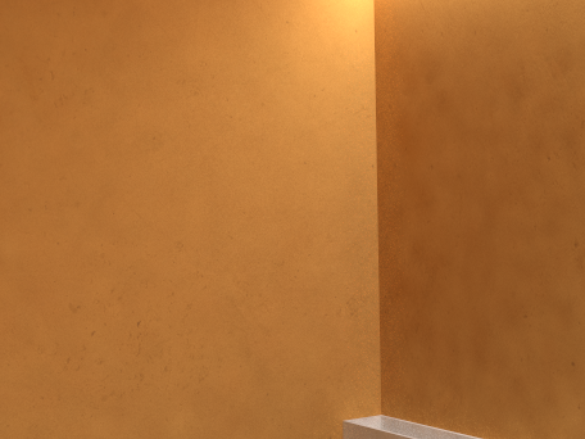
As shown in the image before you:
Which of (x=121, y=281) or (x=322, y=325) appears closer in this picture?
(x=121, y=281)

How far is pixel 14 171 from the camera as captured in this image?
515 cm

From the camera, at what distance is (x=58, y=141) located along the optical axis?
17.2 ft

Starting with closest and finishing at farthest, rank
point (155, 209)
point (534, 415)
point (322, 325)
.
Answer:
point (534, 415)
point (155, 209)
point (322, 325)

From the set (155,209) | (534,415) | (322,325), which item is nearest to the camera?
(534,415)

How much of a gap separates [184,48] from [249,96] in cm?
42

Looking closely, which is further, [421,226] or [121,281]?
[421,226]

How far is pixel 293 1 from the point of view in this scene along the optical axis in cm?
589

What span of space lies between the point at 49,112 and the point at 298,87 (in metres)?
1.32

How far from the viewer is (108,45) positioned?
5373mm

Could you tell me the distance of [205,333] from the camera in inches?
222

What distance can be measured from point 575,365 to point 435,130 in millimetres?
1449

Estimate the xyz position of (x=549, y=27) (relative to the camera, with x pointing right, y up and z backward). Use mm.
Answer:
(1148, 858, -4989)

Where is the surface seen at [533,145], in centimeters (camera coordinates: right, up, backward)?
(109, 34, -510)

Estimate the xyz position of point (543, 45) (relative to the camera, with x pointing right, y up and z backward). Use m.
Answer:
(1.13, 0.78, -5.03)

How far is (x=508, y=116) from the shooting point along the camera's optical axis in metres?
5.24

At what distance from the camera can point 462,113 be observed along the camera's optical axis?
5.53 m

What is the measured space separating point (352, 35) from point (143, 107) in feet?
4.19

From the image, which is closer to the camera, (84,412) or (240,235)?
(84,412)

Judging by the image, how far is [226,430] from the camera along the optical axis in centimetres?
569

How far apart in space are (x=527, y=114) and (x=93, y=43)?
2.03 metres

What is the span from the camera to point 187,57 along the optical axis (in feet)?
18.3

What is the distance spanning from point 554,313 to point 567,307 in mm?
86
